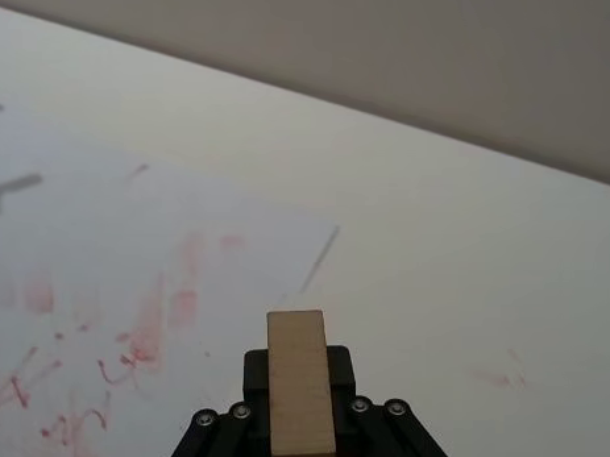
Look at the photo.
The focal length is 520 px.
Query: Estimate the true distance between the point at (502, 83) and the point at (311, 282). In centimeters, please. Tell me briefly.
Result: The real-world distance between the point at (502, 83) and the point at (311, 282) is approximately 17.9 centimeters.
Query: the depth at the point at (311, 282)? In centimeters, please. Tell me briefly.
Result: The depth of the point at (311, 282) is 26.8 centimeters.
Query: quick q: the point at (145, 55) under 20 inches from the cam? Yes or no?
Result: Yes.
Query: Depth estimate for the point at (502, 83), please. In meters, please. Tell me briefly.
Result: Relative to the camera, the point at (502, 83) sits at a depth of 0.327 meters.
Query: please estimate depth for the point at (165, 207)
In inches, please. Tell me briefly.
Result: The range from the camera to the point at (165, 207) is 11.5 inches.
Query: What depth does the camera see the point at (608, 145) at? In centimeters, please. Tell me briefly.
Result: In camera coordinates, the point at (608, 145) has a depth of 32.6 centimeters.
